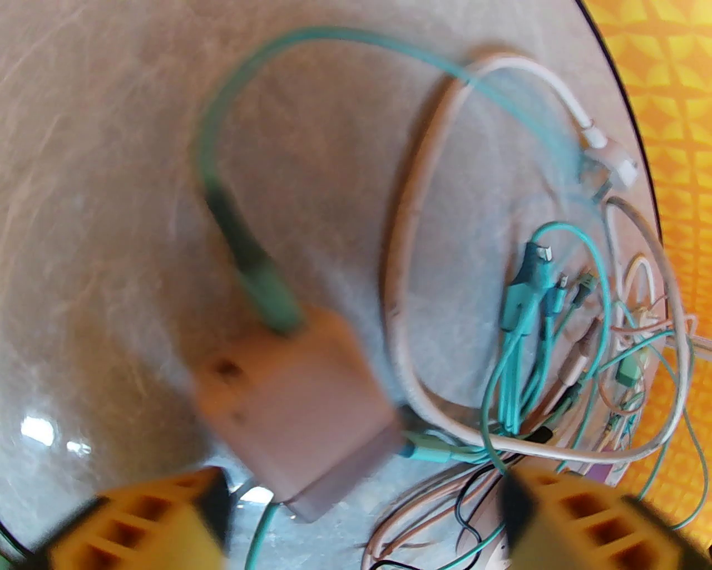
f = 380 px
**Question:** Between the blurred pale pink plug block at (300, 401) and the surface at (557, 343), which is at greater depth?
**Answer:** the surface at (557, 343)

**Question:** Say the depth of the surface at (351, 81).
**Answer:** 9.9 centimeters

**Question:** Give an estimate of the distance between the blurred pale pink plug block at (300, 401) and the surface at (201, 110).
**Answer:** 7.4 centimeters

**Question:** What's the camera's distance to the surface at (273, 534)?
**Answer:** 12.0 centimeters

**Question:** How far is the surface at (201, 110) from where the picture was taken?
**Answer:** 7.8 centimeters

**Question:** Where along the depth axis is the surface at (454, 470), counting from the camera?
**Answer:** 17.4 centimeters

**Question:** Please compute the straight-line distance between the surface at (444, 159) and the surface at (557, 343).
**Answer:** 15.2 centimeters

